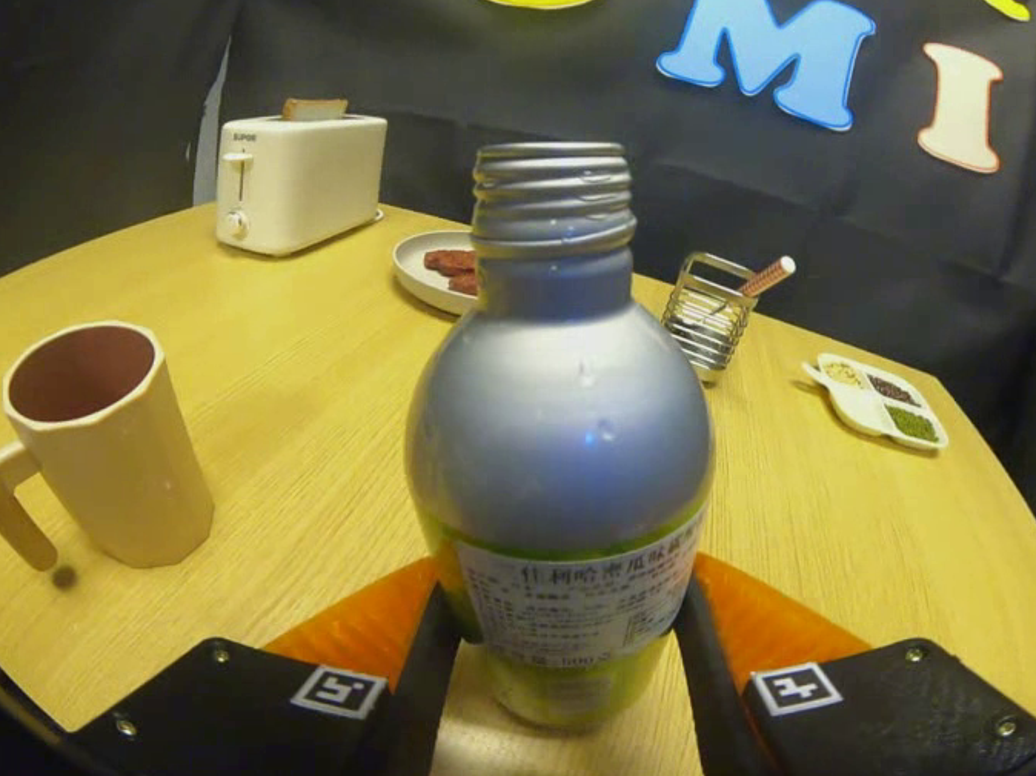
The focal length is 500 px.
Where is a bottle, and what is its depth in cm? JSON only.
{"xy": [557, 437], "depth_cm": 7.4}
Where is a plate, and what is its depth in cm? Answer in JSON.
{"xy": [441, 298], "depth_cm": 41.7}
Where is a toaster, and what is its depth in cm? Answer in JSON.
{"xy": [297, 165], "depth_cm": 41.0}
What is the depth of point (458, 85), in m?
0.677
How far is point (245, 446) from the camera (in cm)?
23.8
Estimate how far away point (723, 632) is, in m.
0.094
